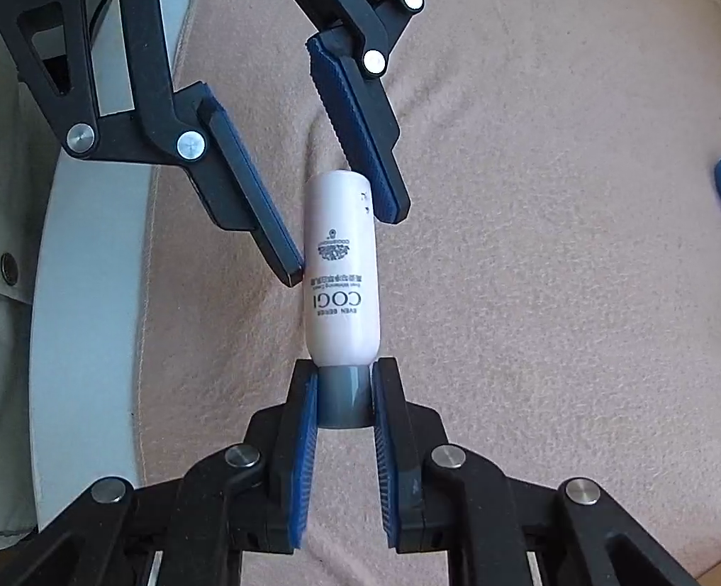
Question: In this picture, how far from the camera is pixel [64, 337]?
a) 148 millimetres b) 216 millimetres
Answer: a

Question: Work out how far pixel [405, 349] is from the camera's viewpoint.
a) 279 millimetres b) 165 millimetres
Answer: b

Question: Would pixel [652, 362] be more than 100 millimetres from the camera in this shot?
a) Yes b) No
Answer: a

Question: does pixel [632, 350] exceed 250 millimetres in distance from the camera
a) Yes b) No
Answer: b

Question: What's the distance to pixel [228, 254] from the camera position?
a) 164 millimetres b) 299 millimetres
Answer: a

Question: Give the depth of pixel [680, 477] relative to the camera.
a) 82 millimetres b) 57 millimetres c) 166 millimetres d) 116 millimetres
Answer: c

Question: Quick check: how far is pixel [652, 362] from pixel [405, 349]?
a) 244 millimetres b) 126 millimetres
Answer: b

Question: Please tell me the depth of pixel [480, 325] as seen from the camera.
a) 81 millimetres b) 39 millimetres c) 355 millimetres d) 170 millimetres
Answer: d

